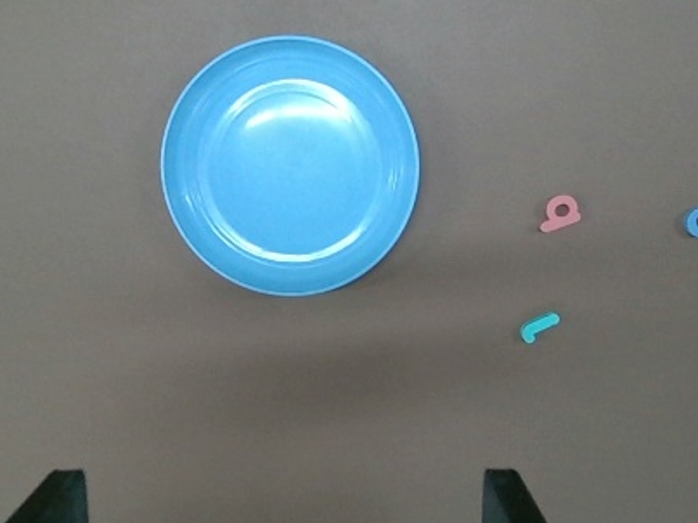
Along the approach direction, how far must the gripper still advance to reach the blue plate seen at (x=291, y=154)? around 37.4 centimeters
is it lined up with the blue plate within 3.7 centimeters or not no
